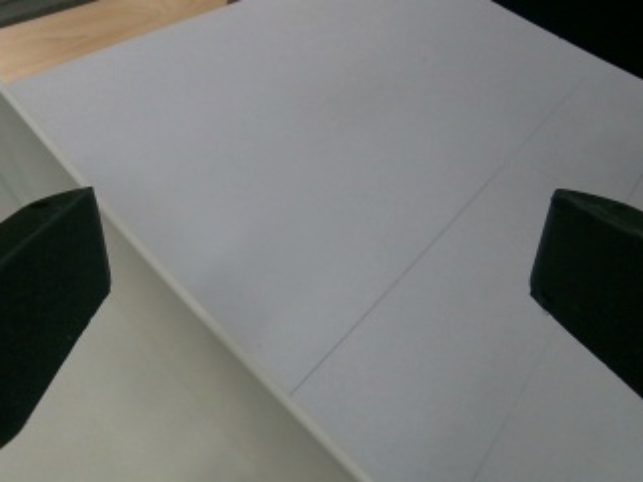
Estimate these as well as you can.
Q1. depth check: the table located at (318, 181) vs the box located at (167, 400), which is farther
A1. the table

Q2. Let me know the depth of pixel (276, 201). A rough figure will do.
A2. 29 cm

Q3. What's the camera depth reading for pixel (242, 165)? A rough figure will do.
A3. 31 cm

Q4. From the camera's point of view, is pixel (83, 129) or pixel (79, 179) farther away?
A4. pixel (83, 129)

Q5. depth from camera for pixel (179, 119)
A rough figure will do.
A5. 32 cm

